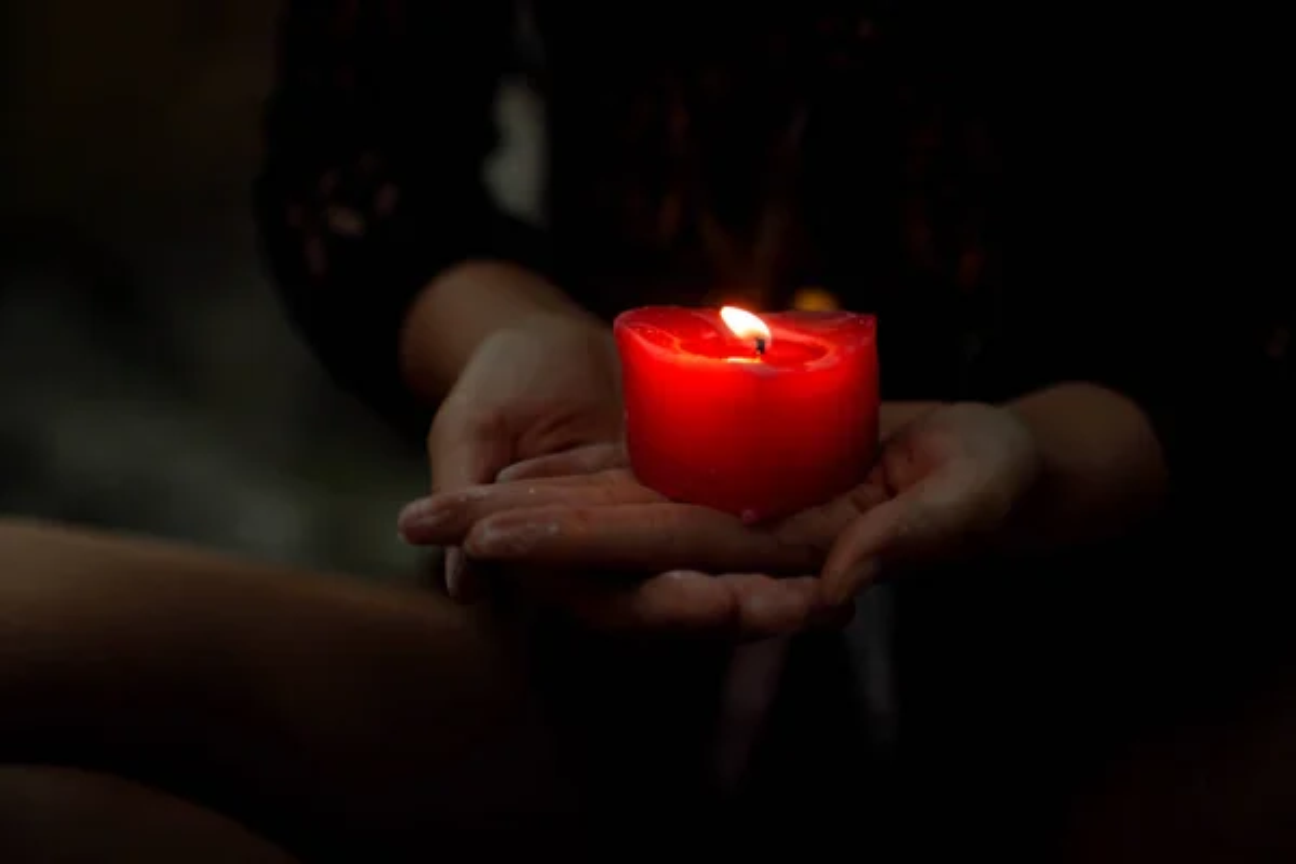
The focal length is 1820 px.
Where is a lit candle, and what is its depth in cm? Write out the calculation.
Location: (748, 405)
Endpoints: (625, 394), (875, 417)
Apparent span = √((875 − 625)² + (417 − 394)²) = 251 px
Actual span ≈ 7.0 cm
Distance from the camera = focal length × actual span / apparent span = 1820 × 7.0 / 251 = 50.8 cm
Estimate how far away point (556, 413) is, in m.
0.572
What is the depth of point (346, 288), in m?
0.671
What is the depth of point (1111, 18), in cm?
61.7
